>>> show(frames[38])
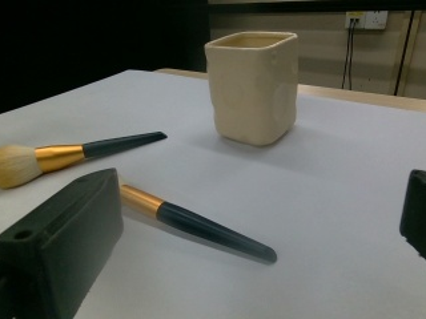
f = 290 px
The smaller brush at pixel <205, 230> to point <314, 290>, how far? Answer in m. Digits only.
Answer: 0.085
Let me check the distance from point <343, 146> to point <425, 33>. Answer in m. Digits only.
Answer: 1.216
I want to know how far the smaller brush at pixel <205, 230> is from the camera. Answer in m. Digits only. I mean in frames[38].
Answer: 0.216
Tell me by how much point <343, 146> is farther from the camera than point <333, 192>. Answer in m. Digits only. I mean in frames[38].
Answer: 0.058
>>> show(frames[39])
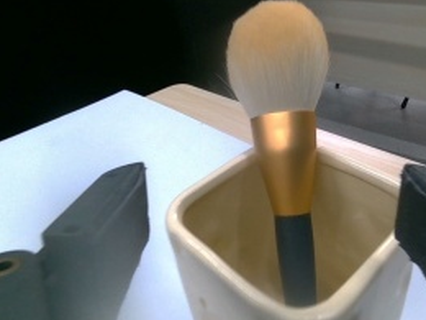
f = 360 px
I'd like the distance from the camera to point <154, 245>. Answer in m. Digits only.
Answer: 0.281
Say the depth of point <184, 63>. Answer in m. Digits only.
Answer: 1.041
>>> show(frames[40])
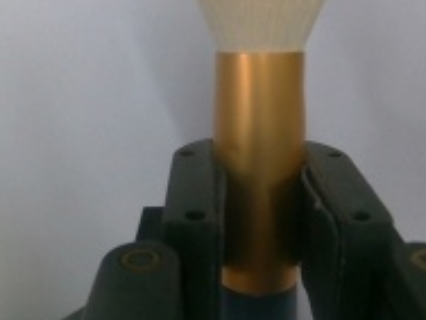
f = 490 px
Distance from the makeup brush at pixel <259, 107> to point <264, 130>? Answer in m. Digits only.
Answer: 0.004
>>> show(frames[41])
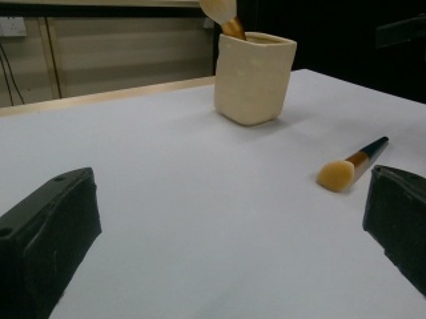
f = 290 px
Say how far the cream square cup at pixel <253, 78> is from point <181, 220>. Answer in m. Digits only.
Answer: 0.208
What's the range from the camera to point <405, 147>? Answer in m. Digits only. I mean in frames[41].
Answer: 0.392
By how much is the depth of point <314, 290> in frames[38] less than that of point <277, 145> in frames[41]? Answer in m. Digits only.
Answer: 0.189
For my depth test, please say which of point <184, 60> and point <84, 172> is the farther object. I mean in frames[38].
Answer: point <184, 60>
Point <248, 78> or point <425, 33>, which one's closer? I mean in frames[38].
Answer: point <248, 78>
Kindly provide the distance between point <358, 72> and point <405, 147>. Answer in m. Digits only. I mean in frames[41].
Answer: 0.591
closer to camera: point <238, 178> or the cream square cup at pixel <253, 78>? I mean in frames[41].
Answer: point <238, 178>
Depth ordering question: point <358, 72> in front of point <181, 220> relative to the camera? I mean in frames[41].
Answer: no
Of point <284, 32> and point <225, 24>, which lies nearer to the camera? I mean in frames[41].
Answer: point <225, 24>
